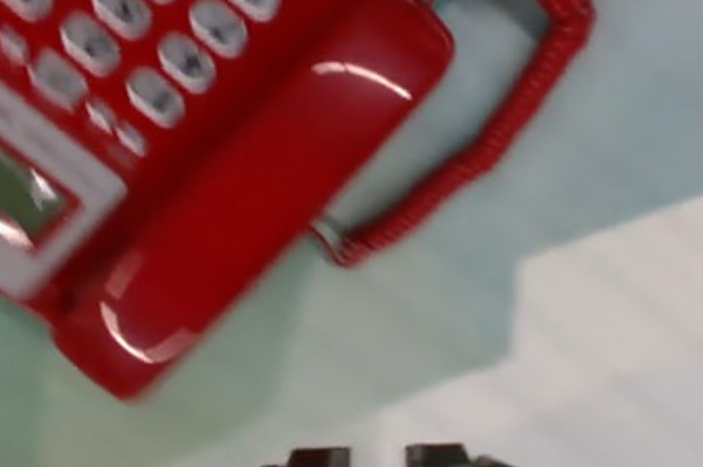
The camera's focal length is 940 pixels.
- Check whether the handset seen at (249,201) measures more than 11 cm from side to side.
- no
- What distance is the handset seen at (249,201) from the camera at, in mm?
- 375 mm
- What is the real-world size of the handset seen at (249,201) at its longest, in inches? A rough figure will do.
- 8 in
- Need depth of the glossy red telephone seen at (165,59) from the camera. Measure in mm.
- 352 mm
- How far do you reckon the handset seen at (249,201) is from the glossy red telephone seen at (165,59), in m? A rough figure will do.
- 0.06 m
